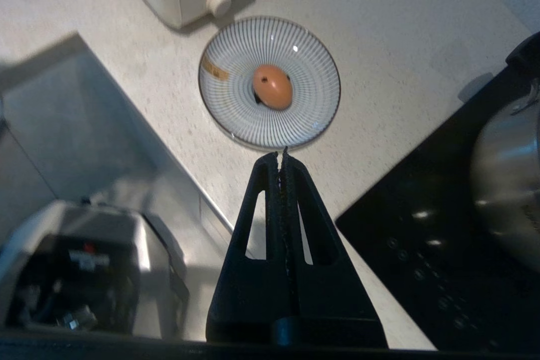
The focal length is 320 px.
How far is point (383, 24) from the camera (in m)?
0.485
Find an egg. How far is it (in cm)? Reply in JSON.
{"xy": [271, 85], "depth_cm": 38.4}
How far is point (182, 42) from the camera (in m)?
0.424
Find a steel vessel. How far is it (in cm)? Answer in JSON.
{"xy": [515, 175], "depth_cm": 35.2}
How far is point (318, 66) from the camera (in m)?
0.430
